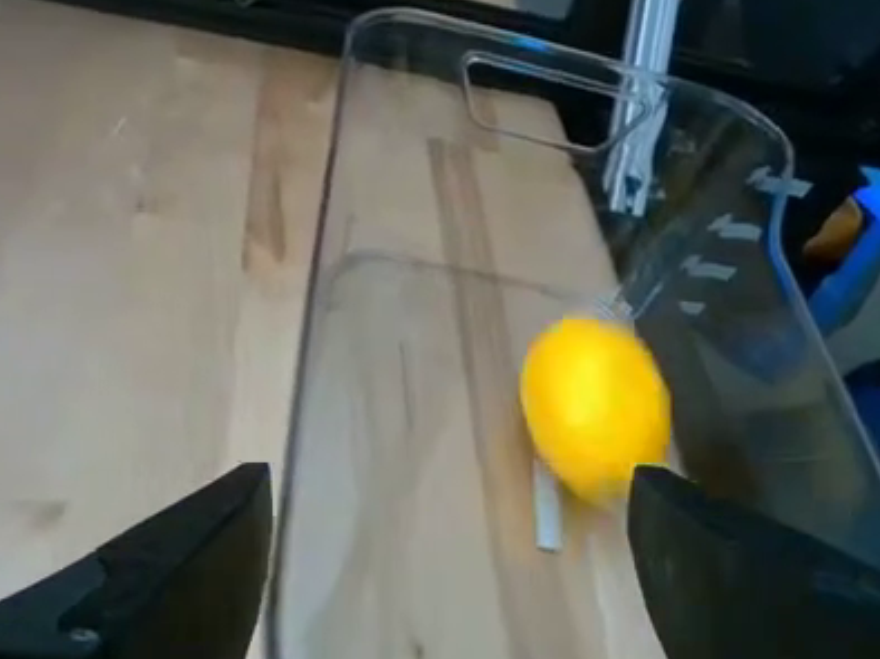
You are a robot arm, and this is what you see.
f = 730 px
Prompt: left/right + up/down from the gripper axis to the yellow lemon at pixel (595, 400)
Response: 0.062 m right, 0.042 m down

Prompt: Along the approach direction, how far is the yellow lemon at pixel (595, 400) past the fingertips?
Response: 0.140 m

